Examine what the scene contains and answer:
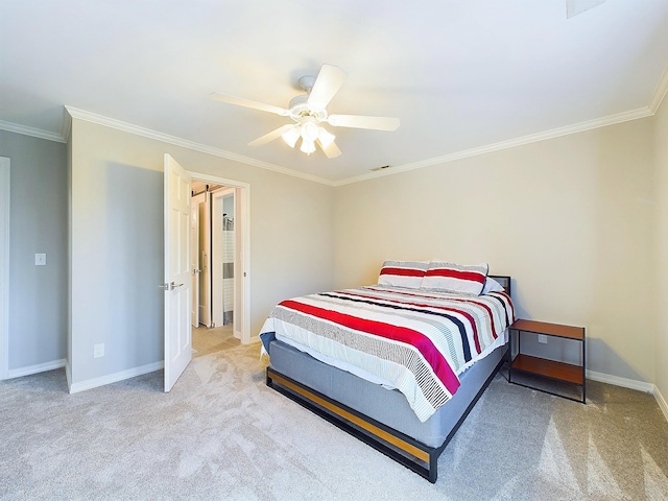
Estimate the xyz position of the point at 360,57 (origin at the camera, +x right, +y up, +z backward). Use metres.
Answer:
(0.16, 1.19, -1.81)

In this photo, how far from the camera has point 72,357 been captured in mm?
2539

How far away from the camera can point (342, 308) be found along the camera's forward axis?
2.35 metres

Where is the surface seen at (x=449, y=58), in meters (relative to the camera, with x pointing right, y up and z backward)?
(0.72, 1.20, -1.83)

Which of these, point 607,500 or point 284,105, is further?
point 284,105

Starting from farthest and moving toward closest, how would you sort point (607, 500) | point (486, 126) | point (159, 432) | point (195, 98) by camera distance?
point (486, 126) > point (195, 98) > point (159, 432) > point (607, 500)

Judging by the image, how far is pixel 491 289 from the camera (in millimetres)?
3107

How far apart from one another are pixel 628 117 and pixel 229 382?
14.1 feet

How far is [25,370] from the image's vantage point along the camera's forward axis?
291cm

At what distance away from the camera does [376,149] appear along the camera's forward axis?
11.3 feet

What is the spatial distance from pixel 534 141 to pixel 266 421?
3634 millimetres

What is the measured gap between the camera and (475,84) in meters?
2.11

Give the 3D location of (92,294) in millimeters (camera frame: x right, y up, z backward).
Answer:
(-2171, -399, -2633)

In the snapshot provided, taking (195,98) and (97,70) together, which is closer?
(97,70)

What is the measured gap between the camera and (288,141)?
2234 millimetres

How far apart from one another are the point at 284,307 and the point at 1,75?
2.56 metres

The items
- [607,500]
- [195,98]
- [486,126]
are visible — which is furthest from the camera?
[486,126]

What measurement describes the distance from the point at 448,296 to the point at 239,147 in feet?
9.24

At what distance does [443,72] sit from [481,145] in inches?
64.6

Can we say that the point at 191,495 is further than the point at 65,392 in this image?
No

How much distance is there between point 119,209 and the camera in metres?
2.80

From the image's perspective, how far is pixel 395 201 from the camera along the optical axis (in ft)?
13.9

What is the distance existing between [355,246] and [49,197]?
3.74 m
